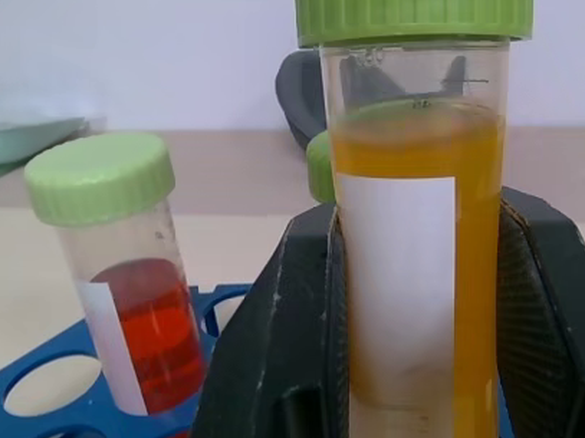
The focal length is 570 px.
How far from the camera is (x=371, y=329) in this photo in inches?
3.25

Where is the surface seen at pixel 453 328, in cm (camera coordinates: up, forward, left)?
(-1.6, 8.0, -2.3)

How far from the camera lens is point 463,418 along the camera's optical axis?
3.38 inches

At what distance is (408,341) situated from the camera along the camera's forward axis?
0.081m

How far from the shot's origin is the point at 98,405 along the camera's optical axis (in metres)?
0.169

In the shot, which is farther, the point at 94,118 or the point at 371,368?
the point at 94,118

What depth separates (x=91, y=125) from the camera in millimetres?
610

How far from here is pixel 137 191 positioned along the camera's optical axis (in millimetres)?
144

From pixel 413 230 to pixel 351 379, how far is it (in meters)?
0.028

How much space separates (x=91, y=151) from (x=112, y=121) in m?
0.476

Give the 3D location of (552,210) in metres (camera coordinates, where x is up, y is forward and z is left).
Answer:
(0.001, 0.077, -0.037)

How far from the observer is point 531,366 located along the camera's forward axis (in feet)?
0.221

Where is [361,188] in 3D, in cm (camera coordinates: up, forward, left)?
(0.4, 7.8, -1.0)

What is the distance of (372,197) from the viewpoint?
0.077 metres

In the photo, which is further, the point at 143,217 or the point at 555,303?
the point at 143,217

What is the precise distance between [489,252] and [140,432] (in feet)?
0.382

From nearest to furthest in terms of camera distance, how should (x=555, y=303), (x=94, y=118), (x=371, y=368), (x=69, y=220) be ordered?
(x=555, y=303)
(x=371, y=368)
(x=69, y=220)
(x=94, y=118)

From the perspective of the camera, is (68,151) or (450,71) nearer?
(450,71)

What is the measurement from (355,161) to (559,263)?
0.097ft

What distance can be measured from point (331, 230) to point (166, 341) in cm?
9.5

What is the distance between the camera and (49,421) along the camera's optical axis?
0.166 m

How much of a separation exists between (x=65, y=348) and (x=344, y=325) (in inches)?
5.57

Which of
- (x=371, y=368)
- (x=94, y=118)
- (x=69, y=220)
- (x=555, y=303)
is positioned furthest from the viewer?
(x=94, y=118)
